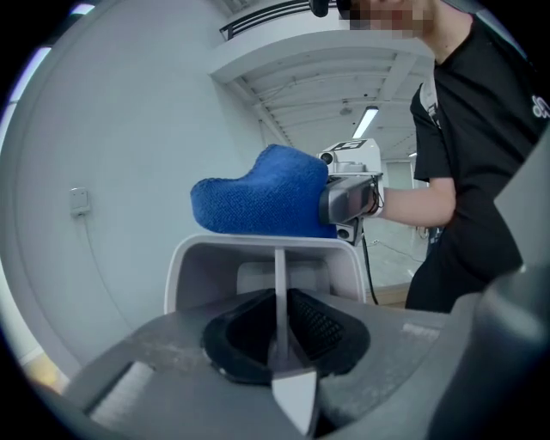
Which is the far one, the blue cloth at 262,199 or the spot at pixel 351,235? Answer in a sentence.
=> Checking the blue cloth at 262,199 against the spot at pixel 351,235, the farther from the camera turns out to be the spot at pixel 351,235.
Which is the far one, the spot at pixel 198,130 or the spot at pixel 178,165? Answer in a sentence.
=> Checking the spot at pixel 198,130 against the spot at pixel 178,165, the farther from the camera turns out to be the spot at pixel 198,130.
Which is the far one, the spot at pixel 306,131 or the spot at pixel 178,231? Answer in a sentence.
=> Checking the spot at pixel 306,131 against the spot at pixel 178,231, the farther from the camera turns out to be the spot at pixel 306,131.
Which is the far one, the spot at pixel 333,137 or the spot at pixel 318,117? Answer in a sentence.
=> Checking the spot at pixel 333,137 against the spot at pixel 318,117, the farther from the camera turns out to be the spot at pixel 333,137.
